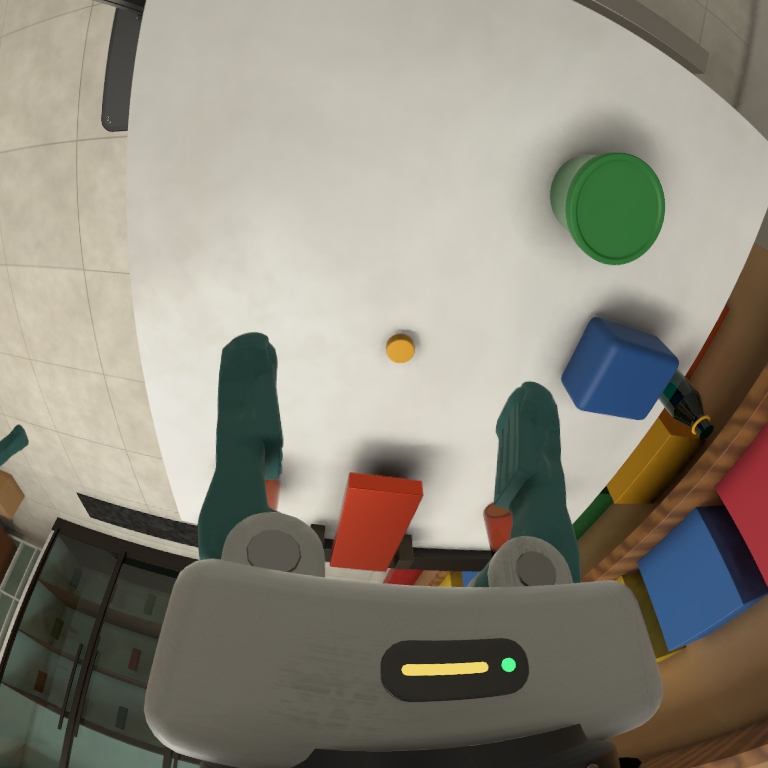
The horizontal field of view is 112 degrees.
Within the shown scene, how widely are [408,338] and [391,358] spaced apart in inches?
1.02

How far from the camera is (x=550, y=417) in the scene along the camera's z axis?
110 millimetres

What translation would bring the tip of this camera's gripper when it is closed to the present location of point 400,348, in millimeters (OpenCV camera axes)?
(13, -34, 255)

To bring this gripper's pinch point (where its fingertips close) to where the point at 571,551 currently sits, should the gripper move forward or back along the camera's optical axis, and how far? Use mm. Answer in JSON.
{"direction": "back", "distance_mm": 49}

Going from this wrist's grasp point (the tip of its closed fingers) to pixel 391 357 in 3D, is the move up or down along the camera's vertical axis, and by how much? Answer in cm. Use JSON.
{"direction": "up", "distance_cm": 2.6}

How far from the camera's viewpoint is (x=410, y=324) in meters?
0.376

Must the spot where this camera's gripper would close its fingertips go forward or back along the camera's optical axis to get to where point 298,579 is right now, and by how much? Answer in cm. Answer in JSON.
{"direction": "back", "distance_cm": 7.8}

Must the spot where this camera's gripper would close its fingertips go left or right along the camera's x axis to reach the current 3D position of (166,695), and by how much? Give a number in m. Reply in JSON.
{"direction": "left", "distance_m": 0.027}

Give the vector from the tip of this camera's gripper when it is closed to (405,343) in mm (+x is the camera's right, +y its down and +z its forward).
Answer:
(17, -39, 252)

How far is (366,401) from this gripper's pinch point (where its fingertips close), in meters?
0.311

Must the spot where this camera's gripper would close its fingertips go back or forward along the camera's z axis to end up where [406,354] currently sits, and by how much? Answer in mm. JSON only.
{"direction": "forward", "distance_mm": 259}

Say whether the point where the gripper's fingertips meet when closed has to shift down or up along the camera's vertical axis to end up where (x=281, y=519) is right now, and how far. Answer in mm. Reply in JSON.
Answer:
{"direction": "down", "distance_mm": 25}

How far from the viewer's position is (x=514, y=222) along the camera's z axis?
1.029 ft

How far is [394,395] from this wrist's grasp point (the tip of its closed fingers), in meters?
0.305

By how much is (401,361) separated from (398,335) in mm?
27

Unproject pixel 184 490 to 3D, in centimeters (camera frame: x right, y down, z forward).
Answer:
(-30.8, 16.5, 53.5)

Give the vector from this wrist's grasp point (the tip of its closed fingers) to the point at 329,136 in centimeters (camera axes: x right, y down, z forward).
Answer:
(-4.7, -19.9, 14.6)

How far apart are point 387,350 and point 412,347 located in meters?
0.024

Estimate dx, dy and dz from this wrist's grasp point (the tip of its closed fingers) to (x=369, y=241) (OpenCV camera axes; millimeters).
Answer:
(-16, -124, 202)

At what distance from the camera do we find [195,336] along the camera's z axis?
377 mm
